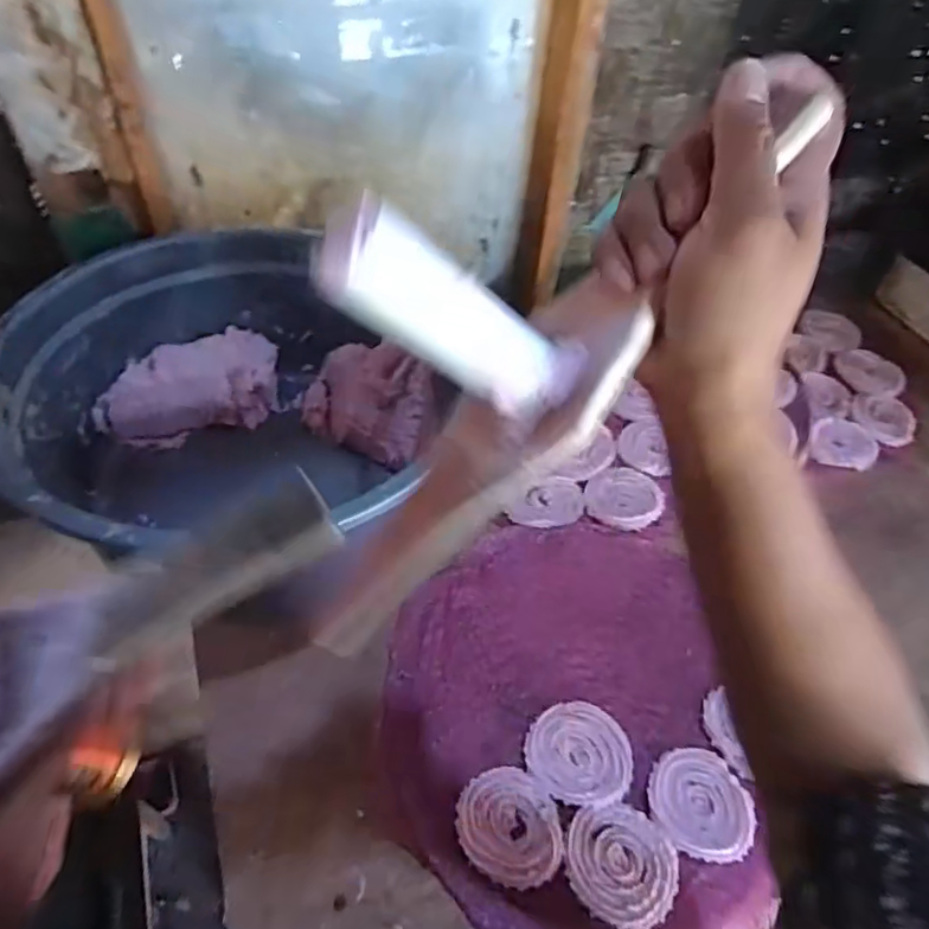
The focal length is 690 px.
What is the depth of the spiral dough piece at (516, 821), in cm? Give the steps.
Edge pixels: (509, 766), (509, 888)
True size ≈ 9.1 cm
Apparent size = 888 − 766 = 122 px
Distance = focal length × true size / apparent size = 690 × 9.1 / 122 = 51.5 cm
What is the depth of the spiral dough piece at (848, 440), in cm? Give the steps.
Edge pixels: (808, 448), (879, 448)
True size ≈ 8.3 cm
Apparent size = 879 − 808 = 71 px
Distance = focal length × true size / apparent size = 690 × 8.3 / 71 = 80.7 cm
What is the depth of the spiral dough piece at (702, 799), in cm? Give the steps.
Edge pixels: (702, 748), (702, 861)
True size ≈ 8.7 cm
Apparent size = 861 − 748 = 113 px
Distance = focal length × true size / apparent size = 690 × 8.7 / 113 = 53.1 cm
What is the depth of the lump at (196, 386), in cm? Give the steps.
Edge pixels: (92, 414), (276, 370)
True size ≈ 20.6 cm
Apparent size = √((276 − 92)² + (414 − 370)²) = 189 px
Distance = focal length × true size / apparent size = 690 × 20.6 / 189 = 75.2 cm
